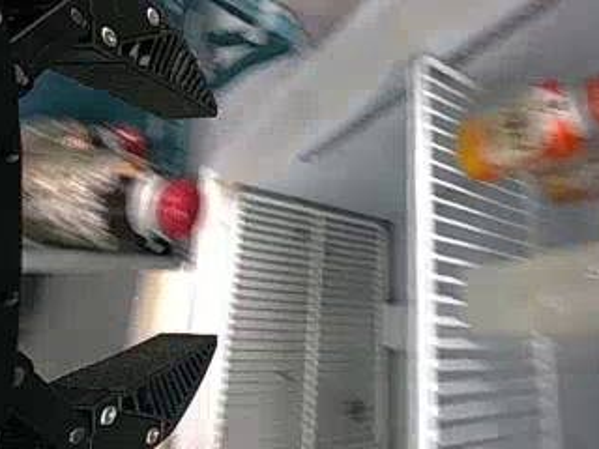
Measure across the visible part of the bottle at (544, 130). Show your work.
Real span ≈ 6.6 cm
Edge pixels: (526, 91), (559, 164)
Apparent span = sqrt((559 - 526)^2 + (164 - 91)^2) = 80 px
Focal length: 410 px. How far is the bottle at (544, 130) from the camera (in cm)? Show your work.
Depth = focal length * real span / apparent span = 410 * 6.6 / 80 = 33.8 cm
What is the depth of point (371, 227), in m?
0.90
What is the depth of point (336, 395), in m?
0.77
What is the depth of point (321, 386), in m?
0.75
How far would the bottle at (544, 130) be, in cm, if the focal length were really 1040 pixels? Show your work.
Depth = focal length * real span / apparent span = 1040 * 6.6 / 80 = 85.8 cm
